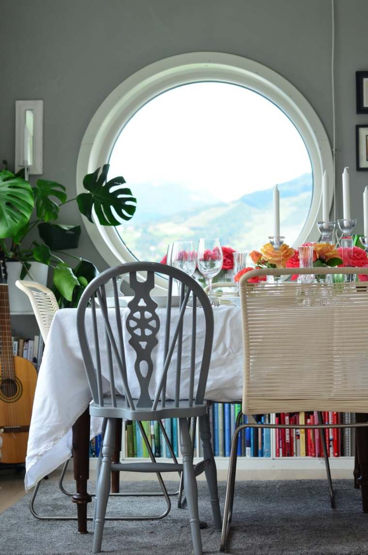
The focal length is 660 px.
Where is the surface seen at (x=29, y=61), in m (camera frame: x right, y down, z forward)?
(-0.91, -1.27, 3.86)

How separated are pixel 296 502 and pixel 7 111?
2689 mm

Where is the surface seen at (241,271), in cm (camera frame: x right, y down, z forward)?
(19, -2, 221)

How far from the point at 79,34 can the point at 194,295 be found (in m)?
2.64

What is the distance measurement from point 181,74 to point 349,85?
0.97 m

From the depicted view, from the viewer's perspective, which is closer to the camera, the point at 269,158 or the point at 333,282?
the point at 333,282

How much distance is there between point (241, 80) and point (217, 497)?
2601 mm

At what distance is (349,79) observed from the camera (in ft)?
12.4

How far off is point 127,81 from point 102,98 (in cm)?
18

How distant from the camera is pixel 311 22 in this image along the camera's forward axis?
380cm

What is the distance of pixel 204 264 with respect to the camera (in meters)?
2.18

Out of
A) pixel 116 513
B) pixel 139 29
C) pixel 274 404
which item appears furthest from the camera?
pixel 139 29

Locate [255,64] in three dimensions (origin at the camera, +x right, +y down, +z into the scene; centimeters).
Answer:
(41, -123, 377)

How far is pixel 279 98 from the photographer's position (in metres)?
3.85

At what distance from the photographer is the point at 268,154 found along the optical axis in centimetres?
395

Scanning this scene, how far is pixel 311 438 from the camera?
10.9 ft

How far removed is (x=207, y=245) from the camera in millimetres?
2172

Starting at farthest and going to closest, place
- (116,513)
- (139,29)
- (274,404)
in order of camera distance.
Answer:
(139,29) > (116,513) > (274,404)

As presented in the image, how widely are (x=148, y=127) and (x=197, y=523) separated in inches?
108

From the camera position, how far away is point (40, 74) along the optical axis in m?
3.85

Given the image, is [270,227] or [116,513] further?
[270,227]

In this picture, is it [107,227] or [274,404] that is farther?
[107,227]

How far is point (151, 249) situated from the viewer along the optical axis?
3.94 metres
